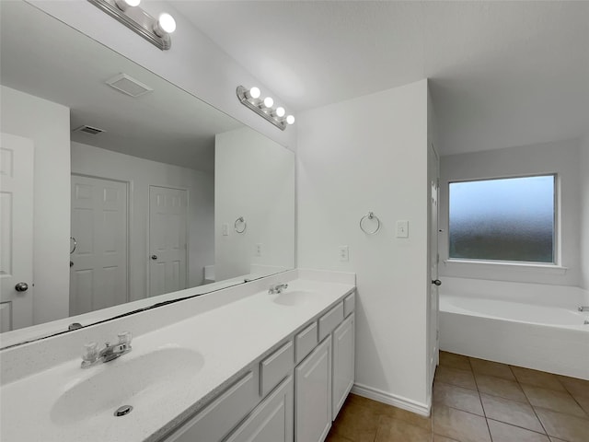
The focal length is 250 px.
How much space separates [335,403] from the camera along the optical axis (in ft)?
5.19

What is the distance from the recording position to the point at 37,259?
83 centimetres

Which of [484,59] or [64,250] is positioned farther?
[484,59]

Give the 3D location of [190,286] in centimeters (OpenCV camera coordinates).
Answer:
(-57, 36, 139)

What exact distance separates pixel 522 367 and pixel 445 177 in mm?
2318

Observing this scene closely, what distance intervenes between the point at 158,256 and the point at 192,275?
9.5 inches

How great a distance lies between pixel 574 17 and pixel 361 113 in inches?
44.7

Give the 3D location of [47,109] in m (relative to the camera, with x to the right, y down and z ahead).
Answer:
(-0.82, -0.37, 0.84)

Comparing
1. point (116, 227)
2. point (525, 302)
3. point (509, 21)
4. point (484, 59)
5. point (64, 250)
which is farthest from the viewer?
point (525, 302)

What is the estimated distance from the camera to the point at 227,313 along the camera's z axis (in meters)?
1.37

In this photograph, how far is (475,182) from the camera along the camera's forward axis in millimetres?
3482

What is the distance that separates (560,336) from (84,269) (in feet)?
11.4

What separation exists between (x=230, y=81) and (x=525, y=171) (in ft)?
11.8

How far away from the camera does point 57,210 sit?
0.88 m

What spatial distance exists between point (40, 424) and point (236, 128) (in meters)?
1.54

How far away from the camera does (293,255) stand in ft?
7.27

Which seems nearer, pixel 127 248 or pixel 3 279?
pixel 3 279

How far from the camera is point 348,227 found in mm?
2012

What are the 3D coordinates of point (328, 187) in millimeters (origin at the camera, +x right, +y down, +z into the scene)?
(281, -281, 2109)

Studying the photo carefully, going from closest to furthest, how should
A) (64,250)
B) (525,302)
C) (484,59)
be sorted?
(64,250) → (484,59) → (525,302)

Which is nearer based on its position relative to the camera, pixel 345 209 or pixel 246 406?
pixel 246 406

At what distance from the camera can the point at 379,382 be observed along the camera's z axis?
6.15 ft

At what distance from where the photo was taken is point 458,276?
341cm
